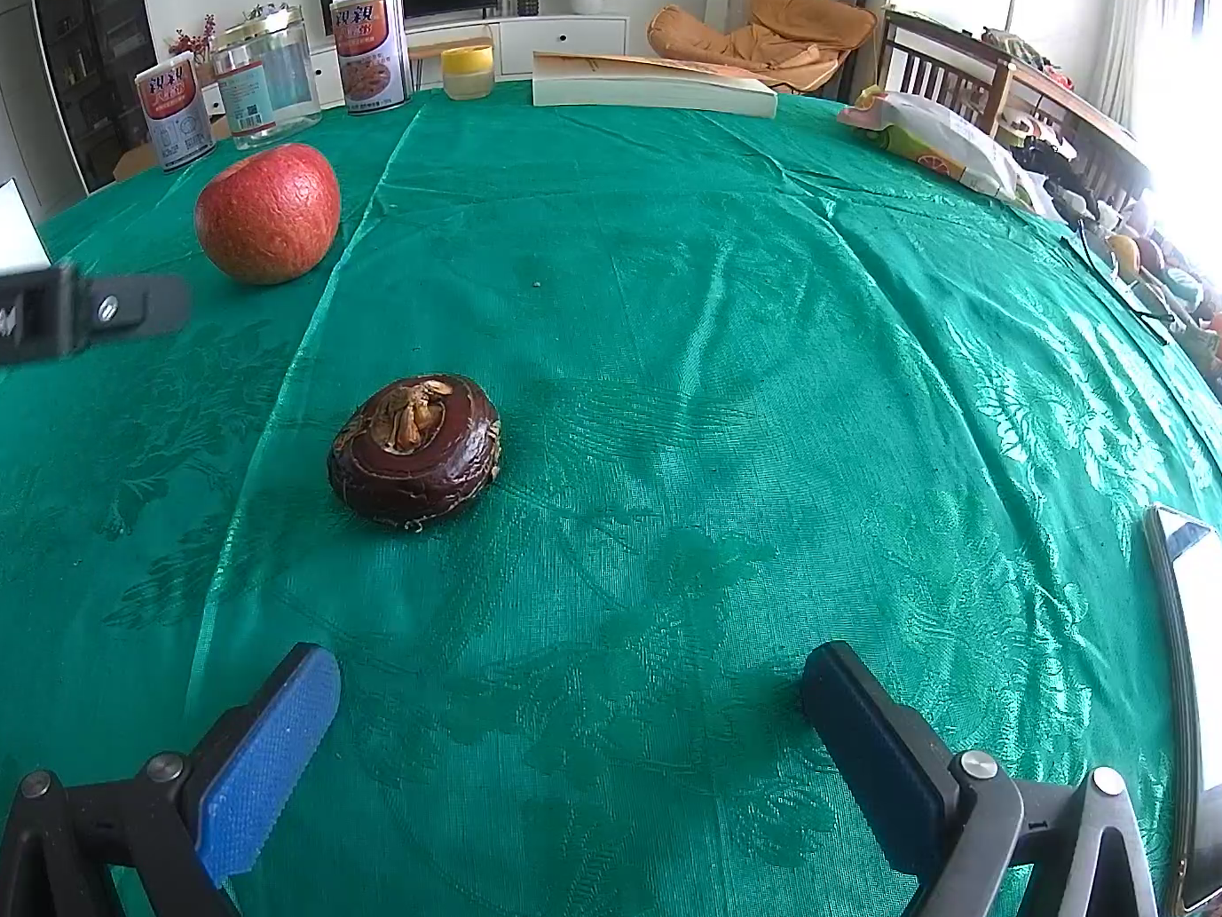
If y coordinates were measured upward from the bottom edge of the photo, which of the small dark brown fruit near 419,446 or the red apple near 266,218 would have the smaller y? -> the small dark brown fruit
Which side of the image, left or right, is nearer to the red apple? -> left
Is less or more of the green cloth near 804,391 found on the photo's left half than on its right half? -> less
